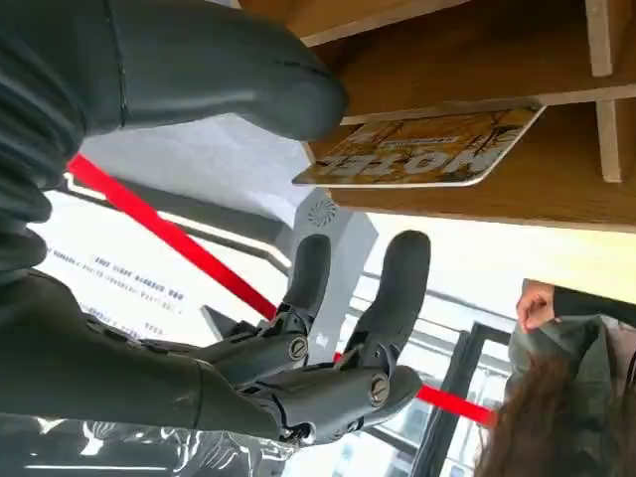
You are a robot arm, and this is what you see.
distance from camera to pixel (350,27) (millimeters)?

110 mm.

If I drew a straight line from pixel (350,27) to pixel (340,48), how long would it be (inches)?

1.7 in.

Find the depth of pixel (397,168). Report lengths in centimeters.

9.5 cm.

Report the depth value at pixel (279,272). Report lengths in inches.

113.0 in.

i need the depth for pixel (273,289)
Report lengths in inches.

111.5 in.

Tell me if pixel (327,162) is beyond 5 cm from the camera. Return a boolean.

True

